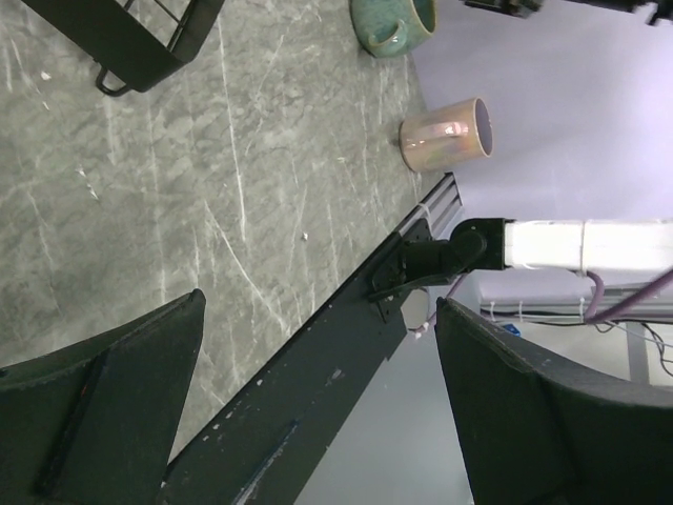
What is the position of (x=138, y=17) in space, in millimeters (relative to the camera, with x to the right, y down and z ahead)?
(-140, -169, 290)

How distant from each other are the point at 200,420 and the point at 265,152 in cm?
23.6

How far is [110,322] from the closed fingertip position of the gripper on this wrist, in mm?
177

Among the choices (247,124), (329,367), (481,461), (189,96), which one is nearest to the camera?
(481,461)

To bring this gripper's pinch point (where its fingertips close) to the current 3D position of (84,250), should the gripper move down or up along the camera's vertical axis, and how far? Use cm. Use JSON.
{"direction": "up", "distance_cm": 2.0}

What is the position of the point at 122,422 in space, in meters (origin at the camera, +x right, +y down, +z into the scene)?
(-0.049, 0.039, 0.094)

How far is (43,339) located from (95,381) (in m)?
0.187

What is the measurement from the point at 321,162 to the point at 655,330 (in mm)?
675

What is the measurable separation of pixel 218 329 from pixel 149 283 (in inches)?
2.68

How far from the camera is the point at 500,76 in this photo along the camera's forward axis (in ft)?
2.201

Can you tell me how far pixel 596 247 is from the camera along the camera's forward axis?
1.388 ft

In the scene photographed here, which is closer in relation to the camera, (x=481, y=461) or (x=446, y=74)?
(x=481, y=461)

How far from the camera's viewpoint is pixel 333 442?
0.426 metres

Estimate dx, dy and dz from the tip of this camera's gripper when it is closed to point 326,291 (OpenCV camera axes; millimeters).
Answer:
(-3, 22, 293)

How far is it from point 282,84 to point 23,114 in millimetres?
239

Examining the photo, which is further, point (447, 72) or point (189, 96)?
point (447, 72)

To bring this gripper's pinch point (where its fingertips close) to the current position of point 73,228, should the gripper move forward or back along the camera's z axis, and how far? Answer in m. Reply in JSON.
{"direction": "forward", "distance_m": 0.097}

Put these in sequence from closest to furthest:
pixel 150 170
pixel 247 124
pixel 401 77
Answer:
pixel 150 170, pixel 247 124, pixel 401 77

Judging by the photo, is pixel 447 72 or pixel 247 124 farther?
pixel 447 72

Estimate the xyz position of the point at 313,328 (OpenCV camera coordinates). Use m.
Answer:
(-0.021, 0.074, 0.417)

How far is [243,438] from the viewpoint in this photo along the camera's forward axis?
333 millimetres

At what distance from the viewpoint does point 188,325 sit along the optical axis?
134 mm

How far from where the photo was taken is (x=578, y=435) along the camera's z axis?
60mm

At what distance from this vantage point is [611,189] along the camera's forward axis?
0.671 metres

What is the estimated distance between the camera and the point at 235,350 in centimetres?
33.7

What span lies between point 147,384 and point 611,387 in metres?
0.103

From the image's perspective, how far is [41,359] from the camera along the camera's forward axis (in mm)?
88
